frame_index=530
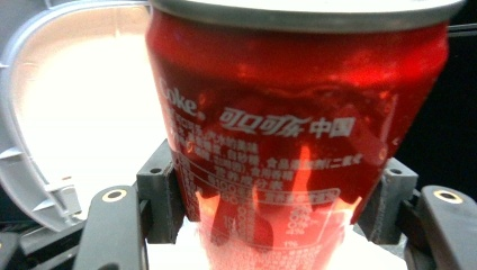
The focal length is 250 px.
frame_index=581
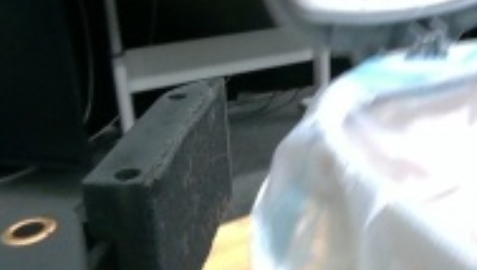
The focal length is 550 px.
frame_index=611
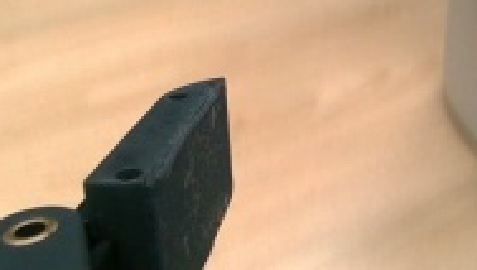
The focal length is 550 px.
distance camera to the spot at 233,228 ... 25 centimeters.
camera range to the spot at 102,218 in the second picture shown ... 8 centimeters.
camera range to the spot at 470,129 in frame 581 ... 27 centimeters.
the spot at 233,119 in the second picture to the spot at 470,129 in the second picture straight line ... 193 centimeters.
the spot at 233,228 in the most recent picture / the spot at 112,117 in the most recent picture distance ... 11 centimeters.
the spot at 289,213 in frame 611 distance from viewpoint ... 25 centimeters.
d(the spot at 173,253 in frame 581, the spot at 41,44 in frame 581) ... 158 centimeters.
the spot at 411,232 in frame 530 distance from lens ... 7 centimeters.
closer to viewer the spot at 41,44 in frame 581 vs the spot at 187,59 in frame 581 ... The spot at 41,44 in frame 581.
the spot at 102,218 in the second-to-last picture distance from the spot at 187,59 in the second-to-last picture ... 188 centimeters.
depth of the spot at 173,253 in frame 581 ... 8 centimeters.
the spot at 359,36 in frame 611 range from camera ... 34 centimeters.
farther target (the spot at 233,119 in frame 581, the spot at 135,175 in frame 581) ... The spot at 233,119 in frame 581.
